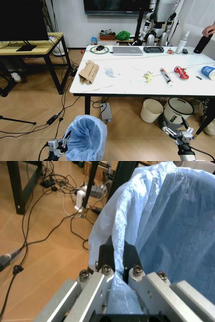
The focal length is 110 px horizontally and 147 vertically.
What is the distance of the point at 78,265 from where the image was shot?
0.836m

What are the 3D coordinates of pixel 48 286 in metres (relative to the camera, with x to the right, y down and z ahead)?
(-0.369, 0.207, 0.680)

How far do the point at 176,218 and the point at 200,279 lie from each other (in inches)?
3.23

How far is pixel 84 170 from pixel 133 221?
208.3 centimetres

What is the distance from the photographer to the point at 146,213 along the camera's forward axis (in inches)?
6.54

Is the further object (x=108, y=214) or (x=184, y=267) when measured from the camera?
(x=184, y=267)

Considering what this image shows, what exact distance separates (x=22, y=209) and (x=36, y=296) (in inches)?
24.50

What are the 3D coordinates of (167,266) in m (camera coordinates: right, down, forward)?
(0.109, 0.033, 0.196)

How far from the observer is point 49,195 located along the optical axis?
1.247 m

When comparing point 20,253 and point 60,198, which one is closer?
point 20,253

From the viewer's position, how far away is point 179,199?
0.165 meters

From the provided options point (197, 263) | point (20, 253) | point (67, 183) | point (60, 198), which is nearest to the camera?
point (197, 263)

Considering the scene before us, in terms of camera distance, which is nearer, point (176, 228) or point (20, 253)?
point (176, 228)

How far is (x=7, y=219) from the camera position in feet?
2.885

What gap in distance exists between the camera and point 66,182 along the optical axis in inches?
60.76

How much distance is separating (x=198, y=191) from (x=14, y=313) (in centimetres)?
79.7

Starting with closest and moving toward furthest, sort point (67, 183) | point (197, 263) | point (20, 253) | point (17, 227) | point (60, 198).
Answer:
point (197, 263) < point (20, 253) < point (17, 227) < point (60, 198) < point (67, 183)

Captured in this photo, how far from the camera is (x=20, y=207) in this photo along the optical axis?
90.9 centimetres

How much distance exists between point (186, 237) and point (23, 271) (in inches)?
33.37

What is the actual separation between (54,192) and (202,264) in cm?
146.9

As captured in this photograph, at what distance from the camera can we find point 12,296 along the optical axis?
59.3 cm

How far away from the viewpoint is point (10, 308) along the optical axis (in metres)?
0.563

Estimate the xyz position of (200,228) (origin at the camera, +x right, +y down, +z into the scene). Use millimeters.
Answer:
(140, -16, 164)
